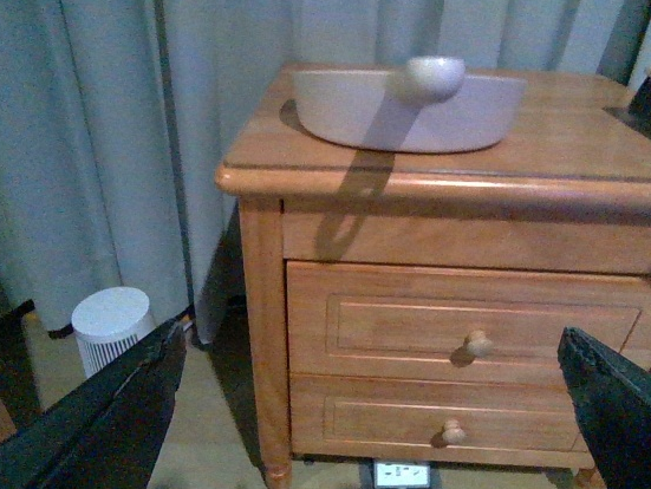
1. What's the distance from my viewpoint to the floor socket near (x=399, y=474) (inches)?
Approximately 25.1 in
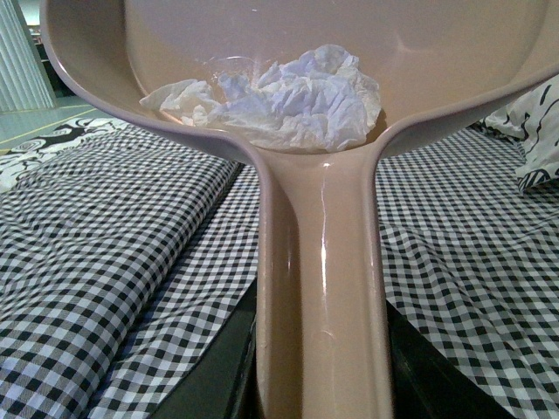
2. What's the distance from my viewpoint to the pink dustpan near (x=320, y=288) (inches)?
Approximately 3.3 in
